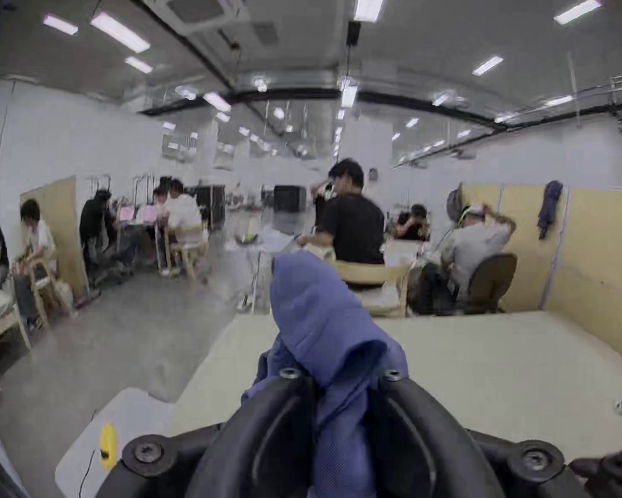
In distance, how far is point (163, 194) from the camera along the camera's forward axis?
3.08 meters

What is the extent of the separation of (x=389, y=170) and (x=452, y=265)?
17.646 feet

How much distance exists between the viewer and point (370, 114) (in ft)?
19.72

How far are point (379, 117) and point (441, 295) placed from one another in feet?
19.66

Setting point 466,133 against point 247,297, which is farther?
point 466,133

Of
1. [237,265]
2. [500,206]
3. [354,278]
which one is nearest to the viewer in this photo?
[354,278]

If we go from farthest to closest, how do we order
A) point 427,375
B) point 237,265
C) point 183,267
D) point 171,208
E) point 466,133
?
point 466,133 > point 237,265 > point 183,267 > point 171,208 > point 427,375

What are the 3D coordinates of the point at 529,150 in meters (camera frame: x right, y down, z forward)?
(6.662, -3.211, 5.040)

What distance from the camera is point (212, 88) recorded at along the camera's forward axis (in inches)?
220.32

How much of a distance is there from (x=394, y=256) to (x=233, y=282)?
1937mm

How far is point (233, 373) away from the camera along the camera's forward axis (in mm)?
766

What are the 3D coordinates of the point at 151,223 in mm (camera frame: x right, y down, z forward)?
(-2209, -355, 2924)

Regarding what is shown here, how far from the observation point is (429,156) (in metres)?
7.00

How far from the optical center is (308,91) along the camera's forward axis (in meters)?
5.38

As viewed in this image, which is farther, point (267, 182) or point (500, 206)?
point (267, 182)

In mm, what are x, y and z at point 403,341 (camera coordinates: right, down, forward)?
(393, 403, 943)

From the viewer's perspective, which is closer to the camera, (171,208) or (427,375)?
(427,375)

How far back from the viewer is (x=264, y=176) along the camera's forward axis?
791.7cm

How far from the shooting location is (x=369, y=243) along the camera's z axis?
4.566 feet

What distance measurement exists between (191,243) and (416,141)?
720.5 centimetres

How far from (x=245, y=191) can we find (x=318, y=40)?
5.20m

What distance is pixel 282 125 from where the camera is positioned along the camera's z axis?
24.408 feet

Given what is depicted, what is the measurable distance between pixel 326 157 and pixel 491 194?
19.643 feet
